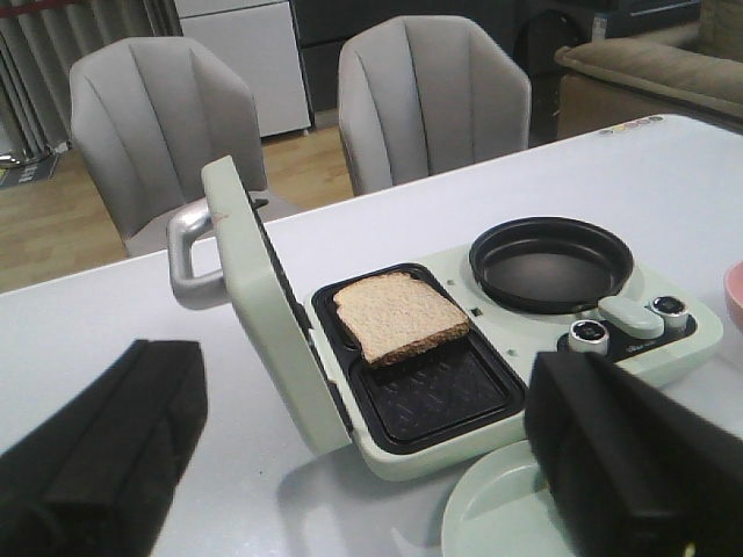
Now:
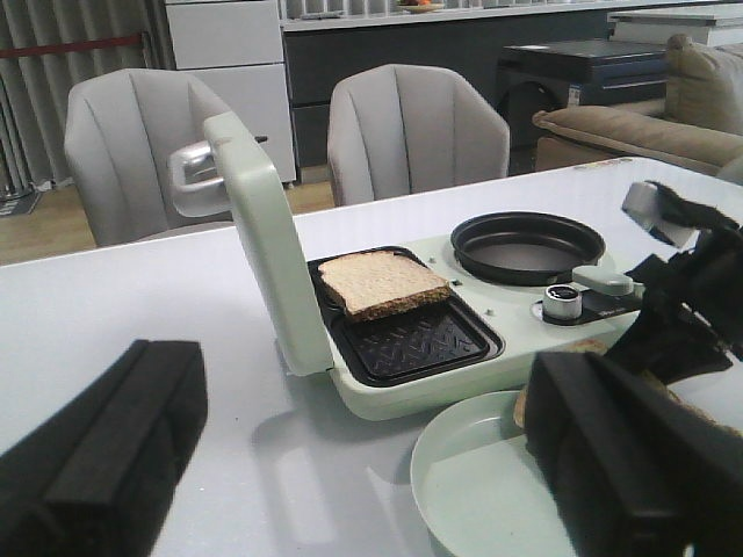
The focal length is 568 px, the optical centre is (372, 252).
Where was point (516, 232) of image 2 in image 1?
[538, 238]
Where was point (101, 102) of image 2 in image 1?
[103, 79]
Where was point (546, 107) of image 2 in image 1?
[569, 41]
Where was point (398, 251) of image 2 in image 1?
[415, 270]
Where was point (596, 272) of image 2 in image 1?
[624, 307]
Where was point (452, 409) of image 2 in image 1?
[479, 464]
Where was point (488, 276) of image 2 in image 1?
[509, 303]
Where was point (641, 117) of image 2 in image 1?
[672, 51]
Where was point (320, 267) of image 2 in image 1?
[335, 297]
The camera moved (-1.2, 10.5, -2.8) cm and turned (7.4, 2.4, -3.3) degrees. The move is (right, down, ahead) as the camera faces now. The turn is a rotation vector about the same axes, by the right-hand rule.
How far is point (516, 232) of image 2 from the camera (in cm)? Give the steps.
Match in image 1: (538, 238)
Lens distortion: small
Corrected for the turn = (538, 238) rotated by (-7.4, -2.4, 3.3) degrees = (512, 320)
Parallax in y = 320 − 232 = 88 px
Pixels from centre = 320 − 252 = 68 px
Depth = (focal length × move down − pixels from centre × move ahead) ÷ parallax = (568 × 10.5 − 68 × (-2.8)) ÷ 88 = (5964 − (-190.4)) ÷ 88 = 6154.4 ÷ 88 = 69.9 cm
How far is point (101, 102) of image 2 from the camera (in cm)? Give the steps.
Match in image 1: (103, 79)
Lens distortion: small
Corrected for the turn = (103, 79) rotated by (-7.4, -2.4, 3.3) degrees = (91, 138)
Parallax in y = 138 − 102 = 36 px
Pixels from centre = 138 − 252 = -114 px
Depth = (focal length × move down − pixels from centre × move ahead) ÷ parallax = (568 × 10.5 − (-114) × (-2.8)) ÷ 36 = (5964 − 319.2) ÷ 36 = 5644.8 ÷ 36 = 156.8 cm
